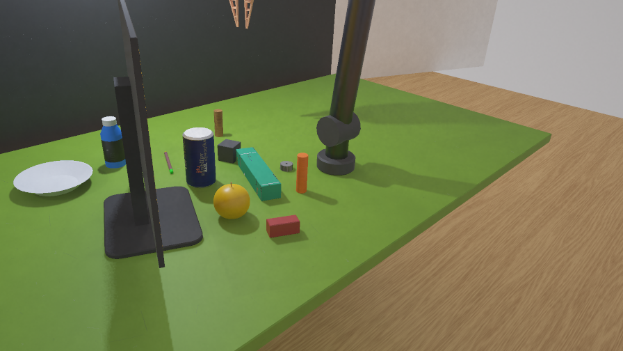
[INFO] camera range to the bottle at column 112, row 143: 42.3 in
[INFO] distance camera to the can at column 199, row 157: 39.3 in
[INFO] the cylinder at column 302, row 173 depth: 39.9 in
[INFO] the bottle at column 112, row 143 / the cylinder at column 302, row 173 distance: 17.7 in
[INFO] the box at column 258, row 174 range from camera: 40.6 in
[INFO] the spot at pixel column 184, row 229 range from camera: 34.5 in
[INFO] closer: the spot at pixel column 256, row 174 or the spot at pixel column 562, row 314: The spot at pixel column 256, row 174
